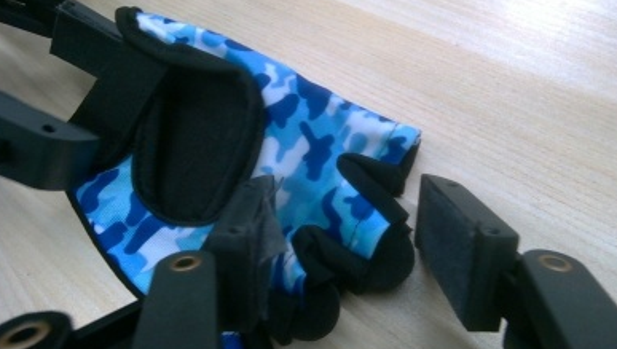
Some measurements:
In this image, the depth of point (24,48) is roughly 190 millimetres.
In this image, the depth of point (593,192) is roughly 105 millimetres.
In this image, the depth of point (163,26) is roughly 117 millimetres.
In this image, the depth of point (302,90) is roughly 111 millimetres.
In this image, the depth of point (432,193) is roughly 84 millimetres.
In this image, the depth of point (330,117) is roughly 109 millimetres.
